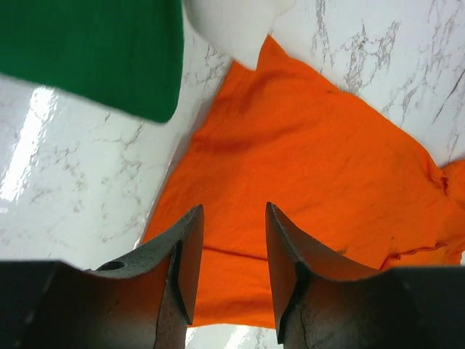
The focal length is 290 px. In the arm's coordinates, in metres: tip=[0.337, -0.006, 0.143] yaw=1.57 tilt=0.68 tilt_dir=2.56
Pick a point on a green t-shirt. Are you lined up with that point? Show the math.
Green t-shirt: pixel (94, 51)
Spot straight below the gripper: (177, 155)
Error right in the image ≈ -0.055 m
Error up in the image ≈ 0.076 m
Image right, in the arm's axes = (cos(yaw), sin(yaw)) = (cos(1.57), sin(1.57)) = (0.001, 1.000)
Image up, in the arm's axes = (-sin(yaw), cos(yaw)) = (-1.000, 0.001)
Move = error right · image right + error up · image up = -0.055 · (0.001, 1.000) + 0.076 · (-1.000, 0.001) = (-0.076, -0.055) m
Goal = tip + move = (0.337, -0.006) + (-0.076, -0.055) = (0.261, -0.061) m
Length of the move = √((-0.076)² + (-0.055)²) = 0.094 m
Lined up (within 0.02 m)? 0.094 ≥ 0.02, so no
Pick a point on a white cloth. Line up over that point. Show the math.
White cloth: pixel (232, 25)
Spot straight below the gripper: (177, 155)
Error right in the image ≈ 0.002 m
Error up in the image ≈ 0.088 m
Image right, in the arm's axes = (cos(yaw), sin(yaw)) = (cos(1.57), sin(1.57)) = (0.001, 1.000)
Image up, in the arm's axes = (-sin(yaw), cos(yaw)) = (-1.000, 0.001)
Move = error right · image right + error up · image up = 0.002 · (0.001, 1.000) + 0.088 · (-1.000, 0.001) = (-0.088, 0.002) m
Goal = tip + move = (0.337, -0.006) + (-0.088, 0.002) = (0.249, -0.004) m
Length of the move = √((-0.088)² + 0.002²) = 0.088 m
Lined up to begin with (within 0.02 m)? 0.088 ≥ 0.02, so no
